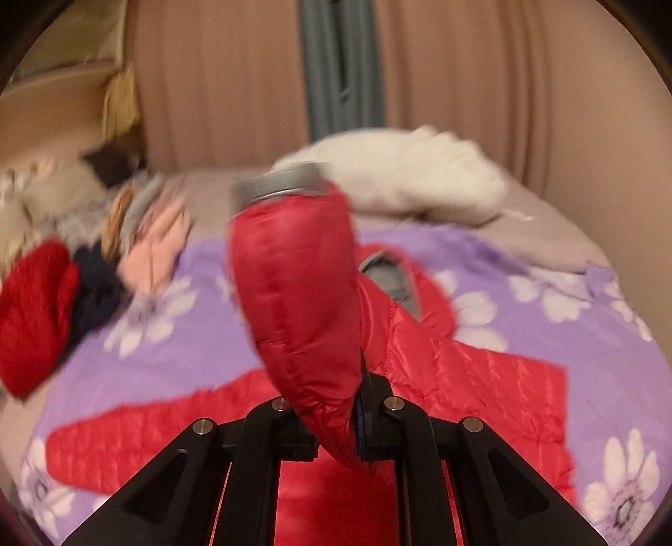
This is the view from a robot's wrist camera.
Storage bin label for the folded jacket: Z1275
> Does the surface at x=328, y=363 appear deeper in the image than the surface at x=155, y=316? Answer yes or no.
no
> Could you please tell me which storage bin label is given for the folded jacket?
The storage bin label given for the folded jacket is Z1275.
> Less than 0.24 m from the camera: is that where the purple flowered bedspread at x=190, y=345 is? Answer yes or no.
no
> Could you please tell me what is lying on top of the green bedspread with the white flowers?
The bedspread with white flowers is actually purple rather than green, and a red quilted jacket is lying on it.
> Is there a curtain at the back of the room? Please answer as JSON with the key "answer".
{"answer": "yes"}
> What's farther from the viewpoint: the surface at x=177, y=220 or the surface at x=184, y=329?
the surface at x=177, y=220
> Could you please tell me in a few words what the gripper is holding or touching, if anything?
Part of a red puffer jacket
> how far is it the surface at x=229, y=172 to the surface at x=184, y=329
0.959 m
